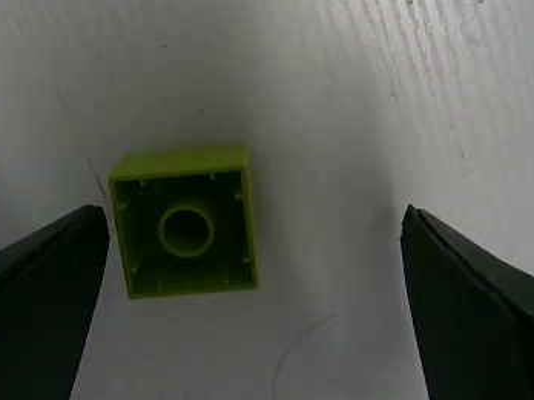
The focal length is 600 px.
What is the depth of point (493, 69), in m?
0.15
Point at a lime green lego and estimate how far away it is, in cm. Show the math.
Location: (183, 207)
Edges: (177, 150), (189, 294)
Size in pixels = √((189 - 177)² + (294 - 150)²) = 144 px
Real size ≈ 3.5 cm
Depth = focal length × real size / size in pixels = 600 × 3.5 / 144 = 14.6 cm
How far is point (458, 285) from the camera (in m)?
0.10
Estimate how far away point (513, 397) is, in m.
0.08
